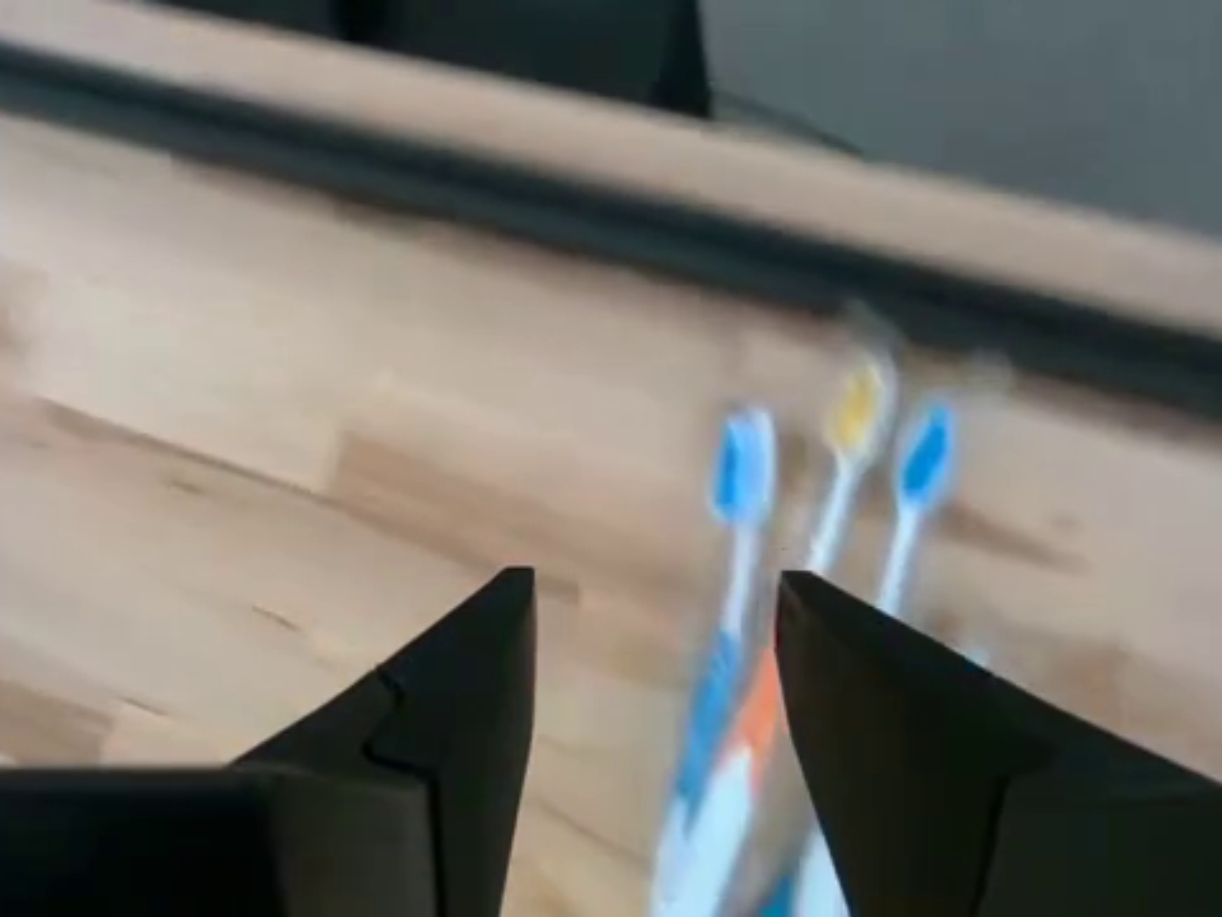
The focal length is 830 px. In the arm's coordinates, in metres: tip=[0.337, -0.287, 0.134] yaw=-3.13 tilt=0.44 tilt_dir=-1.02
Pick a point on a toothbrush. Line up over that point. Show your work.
Toothbrush: at (744, 469)
Where the gripper would land: (725, 530)
Error right in the image ≈ 0.006 m
Error up in the image ≈ 0.018 m
Image right, in the arm's axes = (cos(yaw), sin(yaw)) = (cos(-3.13), sin(-3.13)) = (-1.000, -0.012)
Image up, in the arm's axes = (-sin(yaw), cos(yaw)) = (0.012, -1.000)
Move = error right · image right + error up · image up = 0.006 · (-1.000, -0.012) + 0.018 · (0.012, -1.000) = (-0.006, -0.018) m
Goal = tip + move = (0.337, -0.287) + (-0.006, -0.018) = (0.331, -0.305) m
Length of the move = √((-0.006)² + (-0.018)²) = 0.019 m
Lined up already (within 0.02 m)? 0.019 < 0.02, so yes
